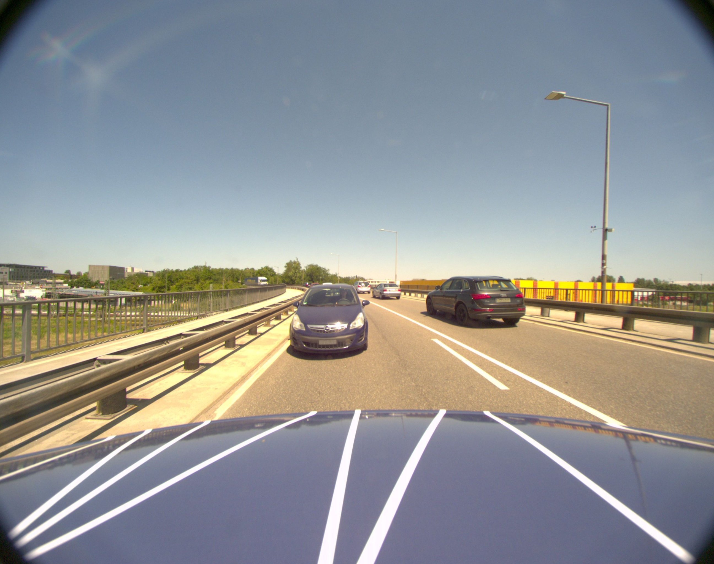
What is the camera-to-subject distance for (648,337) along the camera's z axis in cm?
644

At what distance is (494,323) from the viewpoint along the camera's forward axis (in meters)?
6.80

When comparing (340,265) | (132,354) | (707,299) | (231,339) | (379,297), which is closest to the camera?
(231,339)

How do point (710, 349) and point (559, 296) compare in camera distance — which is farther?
point (559, 296)

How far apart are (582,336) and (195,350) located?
9091mm

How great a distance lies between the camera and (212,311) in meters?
9.82

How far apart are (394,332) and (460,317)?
2266mm

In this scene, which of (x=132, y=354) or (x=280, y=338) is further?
(x=280, y=338)

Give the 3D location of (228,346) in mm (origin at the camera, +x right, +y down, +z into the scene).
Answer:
(-2391, 1145, 4629)

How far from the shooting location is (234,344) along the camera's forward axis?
4.64 m

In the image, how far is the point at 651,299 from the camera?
27.3 ft

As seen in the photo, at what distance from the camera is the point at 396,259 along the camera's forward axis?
3553 cm

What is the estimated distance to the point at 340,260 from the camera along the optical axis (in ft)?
211

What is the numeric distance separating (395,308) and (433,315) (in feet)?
14.9

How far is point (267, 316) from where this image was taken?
266 inches

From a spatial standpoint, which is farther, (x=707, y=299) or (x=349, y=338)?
(x=707, y=299)

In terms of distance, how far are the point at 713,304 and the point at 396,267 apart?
29148 mm

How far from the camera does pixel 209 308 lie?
9553 millimetres

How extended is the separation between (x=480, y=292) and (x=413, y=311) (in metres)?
6.23

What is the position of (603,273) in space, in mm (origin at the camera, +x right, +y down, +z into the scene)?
(9801, -434, 10031)

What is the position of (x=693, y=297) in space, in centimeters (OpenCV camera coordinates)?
(970, 37, 725)

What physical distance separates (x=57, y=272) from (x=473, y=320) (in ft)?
314

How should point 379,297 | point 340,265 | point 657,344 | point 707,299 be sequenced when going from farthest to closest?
point 340,265 → point 379,297 → point 707,299 → point 657,344
